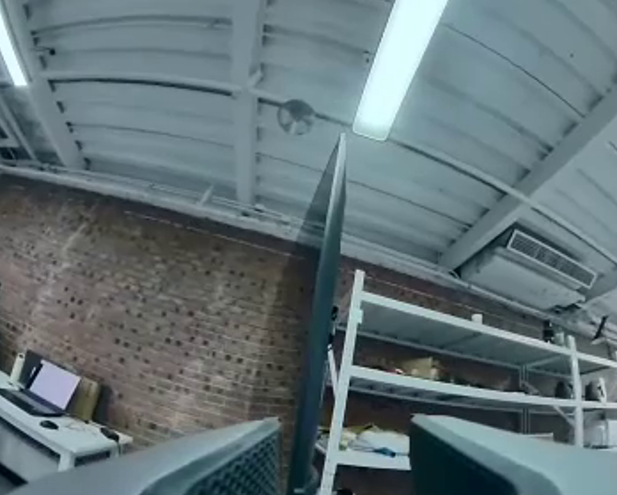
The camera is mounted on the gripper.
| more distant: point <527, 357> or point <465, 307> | point <465, 307> |
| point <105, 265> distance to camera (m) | 1.93 |
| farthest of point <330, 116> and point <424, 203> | point <424, 203> |
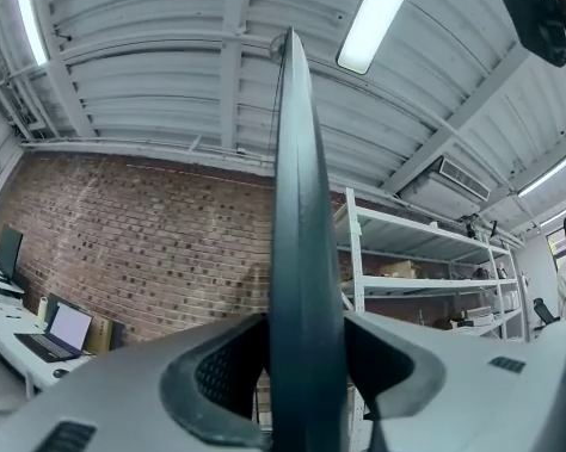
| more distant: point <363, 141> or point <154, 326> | point <363, 141> |
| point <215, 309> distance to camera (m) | 1.19 |
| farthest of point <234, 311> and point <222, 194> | point <222, 194> |
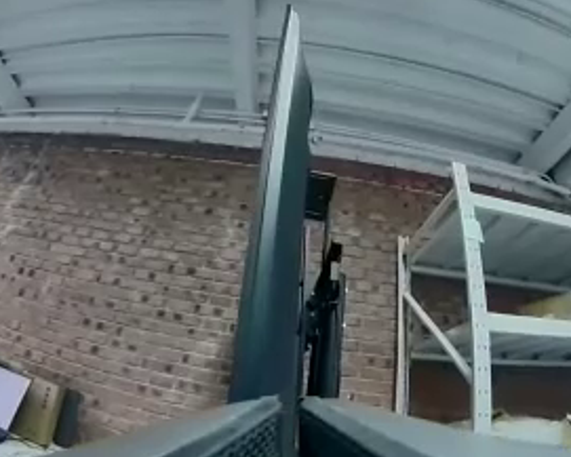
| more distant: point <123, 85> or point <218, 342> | point <123, 85> |
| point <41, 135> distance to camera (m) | 1.93 |
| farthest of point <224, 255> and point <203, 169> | point <203, 169> |
